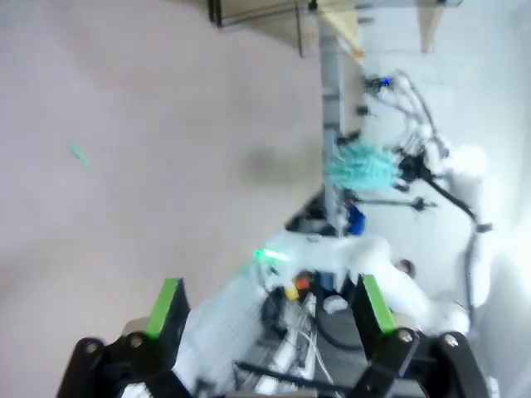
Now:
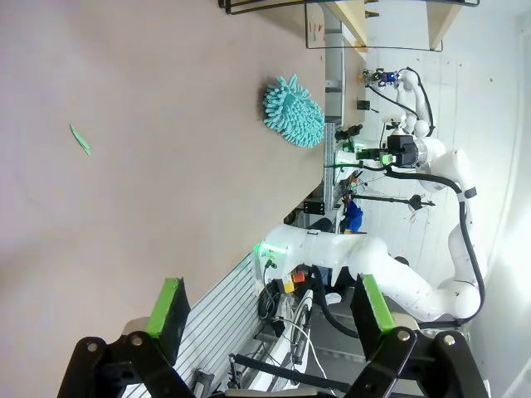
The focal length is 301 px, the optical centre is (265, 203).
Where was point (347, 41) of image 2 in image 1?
[342, 49]
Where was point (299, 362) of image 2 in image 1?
[303, 366]
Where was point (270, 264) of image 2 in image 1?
[272, 271]
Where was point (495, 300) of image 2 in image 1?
[504, 303]
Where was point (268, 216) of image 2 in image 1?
[268, 221]
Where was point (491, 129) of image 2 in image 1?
[491, 129]
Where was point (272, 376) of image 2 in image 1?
[275, 380]
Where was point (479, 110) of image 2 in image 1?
[478, 111]
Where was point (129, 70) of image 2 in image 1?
[122, 86]
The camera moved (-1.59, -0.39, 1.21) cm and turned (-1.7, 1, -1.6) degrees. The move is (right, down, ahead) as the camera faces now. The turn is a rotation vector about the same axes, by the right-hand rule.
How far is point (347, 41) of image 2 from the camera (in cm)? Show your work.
Match in image 1: (342, 49)
Lens distortion: too large to triangulate
Estimated depth: about 156.8 cm
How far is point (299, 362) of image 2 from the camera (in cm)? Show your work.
Match in image 1: (303, 366)
Lens distortion: too large to triangulate
Estimated depth: about 117.4 cm
